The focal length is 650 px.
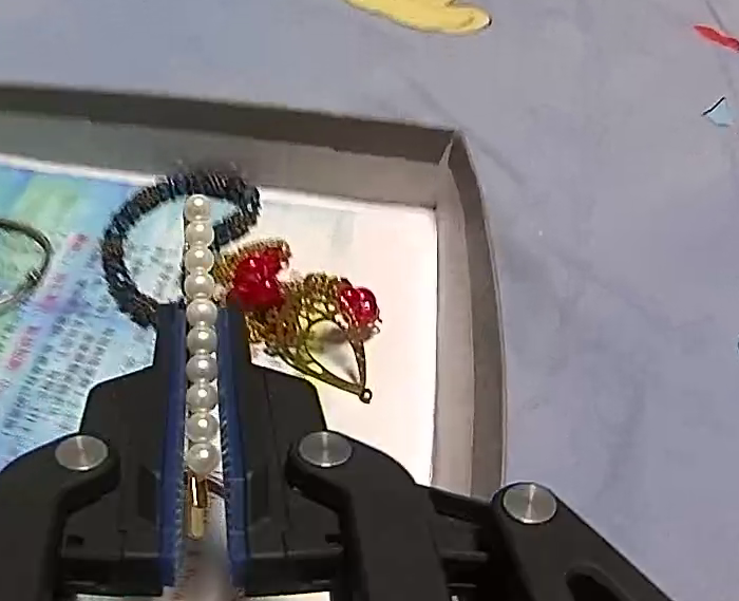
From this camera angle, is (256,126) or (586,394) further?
(256,126)

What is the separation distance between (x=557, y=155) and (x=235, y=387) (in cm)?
21.0

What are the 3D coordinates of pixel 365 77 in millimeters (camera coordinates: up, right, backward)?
(102, 1, -289)

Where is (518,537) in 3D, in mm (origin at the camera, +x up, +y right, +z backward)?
(-28, 19, -73)

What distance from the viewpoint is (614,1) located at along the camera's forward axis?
1.295 ft

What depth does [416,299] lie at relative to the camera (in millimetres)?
204

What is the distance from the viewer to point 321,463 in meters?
0.082

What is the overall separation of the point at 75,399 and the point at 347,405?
75 mm

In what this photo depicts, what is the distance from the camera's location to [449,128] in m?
0.210

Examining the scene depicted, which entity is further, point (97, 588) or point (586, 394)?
point (586, 394)

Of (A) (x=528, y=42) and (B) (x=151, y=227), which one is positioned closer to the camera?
(B) (x=151, y=227)

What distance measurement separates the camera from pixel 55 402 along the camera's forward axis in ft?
0.538

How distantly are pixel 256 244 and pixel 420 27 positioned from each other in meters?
0.185

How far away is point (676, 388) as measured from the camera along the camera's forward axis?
197 mm

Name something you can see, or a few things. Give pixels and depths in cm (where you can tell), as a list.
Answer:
- grey tray (468, 280): 18.3 cm
- red-and-gold brooch (309, 312): 19.1 cm
- bedspread (624, 131): 28.8 cm
- pearl strand (199, 321)

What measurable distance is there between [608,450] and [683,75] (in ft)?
0.845

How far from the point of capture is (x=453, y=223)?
20.5 cm

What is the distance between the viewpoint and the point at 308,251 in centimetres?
21.2
